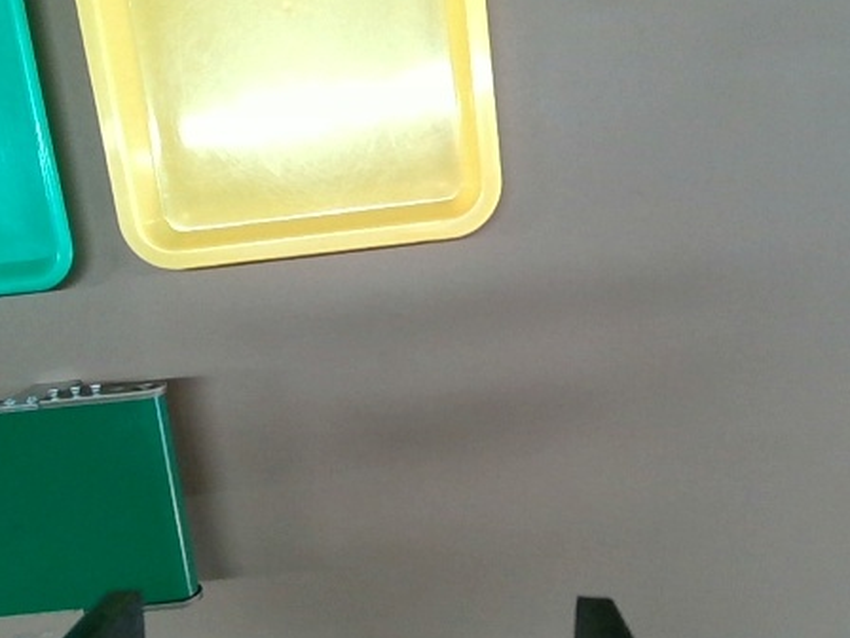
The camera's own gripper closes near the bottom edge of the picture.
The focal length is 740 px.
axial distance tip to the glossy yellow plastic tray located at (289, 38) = 371 mm.
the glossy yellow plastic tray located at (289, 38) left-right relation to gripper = Left.
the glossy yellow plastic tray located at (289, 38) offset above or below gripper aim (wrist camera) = Up by 231 mm.
